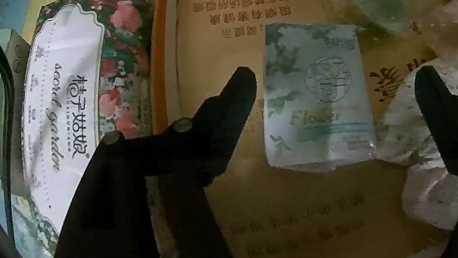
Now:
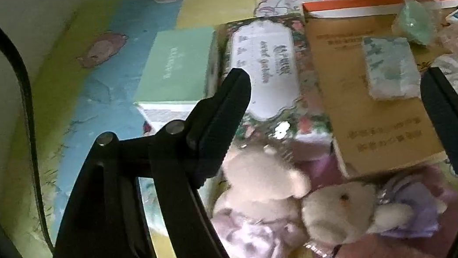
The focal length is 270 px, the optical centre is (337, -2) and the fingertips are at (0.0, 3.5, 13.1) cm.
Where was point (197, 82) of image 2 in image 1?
out of view
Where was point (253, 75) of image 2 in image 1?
[39, 151]
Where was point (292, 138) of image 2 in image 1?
out of view
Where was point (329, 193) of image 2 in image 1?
out of view
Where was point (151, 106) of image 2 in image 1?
out of view
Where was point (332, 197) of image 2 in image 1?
out of view
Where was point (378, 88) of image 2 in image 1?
[282, 156]
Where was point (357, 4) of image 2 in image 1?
out of view
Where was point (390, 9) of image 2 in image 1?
out of view
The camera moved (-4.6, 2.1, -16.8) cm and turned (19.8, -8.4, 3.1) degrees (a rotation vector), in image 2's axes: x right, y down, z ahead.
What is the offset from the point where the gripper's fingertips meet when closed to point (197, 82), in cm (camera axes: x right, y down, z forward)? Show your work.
Same point in image 1: out of view, so can't triangulate
Estimated depth ≈ 18.1 cm
Right of the camera ≈ -10.9 cm
Down from the camera ≈ 6.5 cm
Offset = (right, down, depth) − fingertips = (-10.9, 6.5, 18.1) − (0.0, 3.5, 13.1) = (-10.9, 3.0, 5.0) cm
Is that point where the fingertips would close? no
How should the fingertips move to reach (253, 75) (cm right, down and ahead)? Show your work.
Same point in image 1: (39, 151)
Lens distortion: too large to triangulate
Estimated depth ≈ 20.4 cm
Right of the camera ≈ -6.8 cm
Down from the camera ≈ 6.2 cm
Offset = (right, down, depth) − fingertips = (-6.8, 6.2, 20.4) − (0.0, 3.5, 13.1) = (-6.8, 2.7, 7.3) cm
Is that point where the fingertips would close? no
